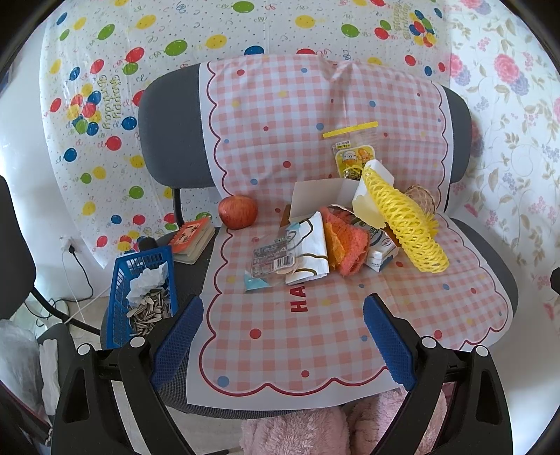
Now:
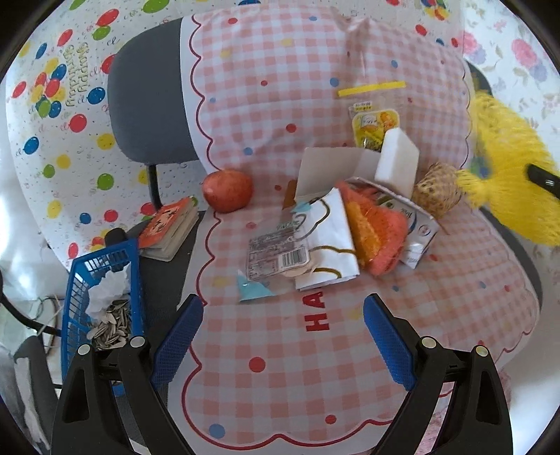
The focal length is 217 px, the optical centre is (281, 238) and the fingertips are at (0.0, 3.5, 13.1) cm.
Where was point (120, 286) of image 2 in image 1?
[156, 280]
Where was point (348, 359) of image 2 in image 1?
[319, 332]
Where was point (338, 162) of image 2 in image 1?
[323, 191]
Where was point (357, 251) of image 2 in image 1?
[329, 257]
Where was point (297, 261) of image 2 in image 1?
[286, 264]
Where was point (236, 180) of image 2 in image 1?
[245, 205]
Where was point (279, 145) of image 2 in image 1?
[277, 177]
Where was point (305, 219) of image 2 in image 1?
[295, 235]
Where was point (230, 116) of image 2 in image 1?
[240, 154]
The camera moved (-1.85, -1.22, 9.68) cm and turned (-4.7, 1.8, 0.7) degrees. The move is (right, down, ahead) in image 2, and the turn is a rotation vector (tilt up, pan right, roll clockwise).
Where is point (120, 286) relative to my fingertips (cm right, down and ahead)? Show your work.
In image 1: (156, 280)
Lens distortion: too large to triangulate
Depth: about 18.6 cm
Right of the camera: about -17.8 cm
Down from the camera: about 5.3 cm
From the fingertips = (right, down, depth) - fingertips = (-17.8, 5.3, 18.6) - (0.0, 3.5, 13.1) = (-17.8, 1.8, 5.5) cm
If I closed now, would that point be between the fingertips? no
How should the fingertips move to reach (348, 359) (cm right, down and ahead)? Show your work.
In image 1: (319, 332)
Lens distortion: too large to triangulate
Depth: about 16.6 cm
Right of the camera: about 6.0 cm
Down from the camera: about 10.9 cm
From the fingertips = (right, down, depth) - fingertips = (6.0, 10.9, 16.6) - (0.0, 3.5, 13.1) = (6.0, 7.4, 3.5) cm
If I closed now, would that point be between the fingertips? no
